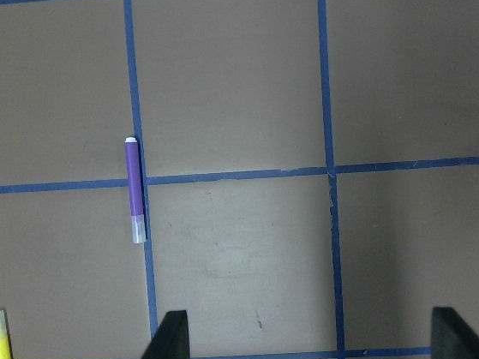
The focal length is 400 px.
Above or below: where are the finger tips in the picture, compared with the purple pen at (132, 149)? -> The finger tips appear below the purple pen at (132, 149) in the picture.
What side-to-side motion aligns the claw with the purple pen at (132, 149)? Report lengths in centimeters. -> For the purple pen at (132, 149): 19.5 centimeters to the left.
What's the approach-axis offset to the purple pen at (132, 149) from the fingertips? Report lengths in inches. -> That'd be 13.5 inches.
